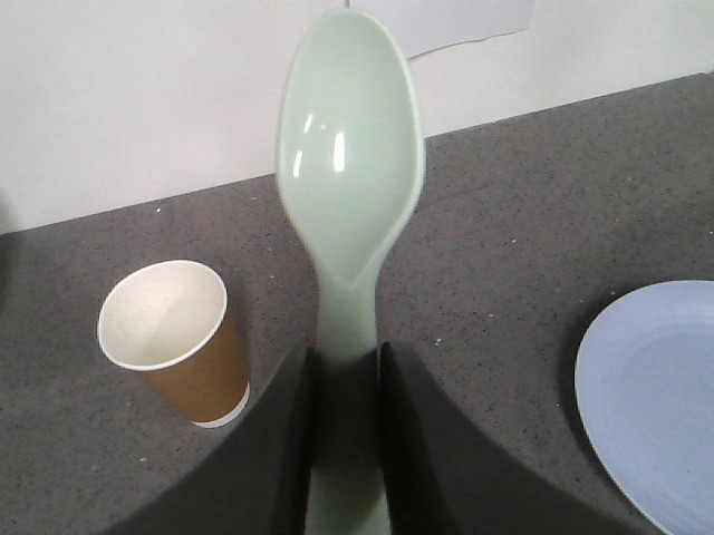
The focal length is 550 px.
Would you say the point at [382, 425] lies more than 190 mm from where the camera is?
no
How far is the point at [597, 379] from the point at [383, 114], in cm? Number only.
38.3
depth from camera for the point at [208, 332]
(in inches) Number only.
16.7
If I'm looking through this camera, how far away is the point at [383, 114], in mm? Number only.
117
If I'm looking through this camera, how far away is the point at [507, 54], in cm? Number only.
60.3
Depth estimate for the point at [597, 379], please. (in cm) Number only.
42.5
